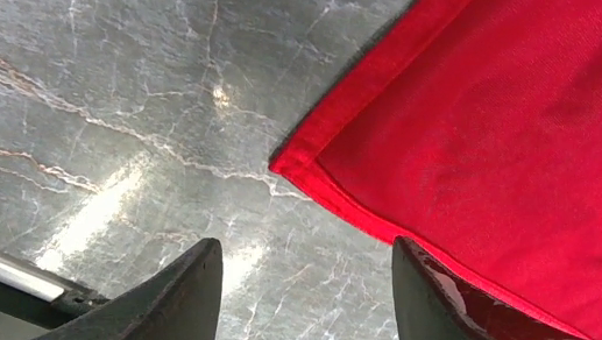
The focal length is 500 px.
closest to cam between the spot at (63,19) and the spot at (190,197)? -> The spot at (63,19)
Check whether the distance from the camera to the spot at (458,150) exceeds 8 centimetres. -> Yes
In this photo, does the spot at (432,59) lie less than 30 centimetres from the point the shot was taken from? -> Yes
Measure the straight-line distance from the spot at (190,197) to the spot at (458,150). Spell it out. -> Nine centimetres
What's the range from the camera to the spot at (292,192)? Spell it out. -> Sixteen centimetres
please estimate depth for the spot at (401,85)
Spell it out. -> Fourteen centimetres
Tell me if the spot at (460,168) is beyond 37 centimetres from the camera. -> No
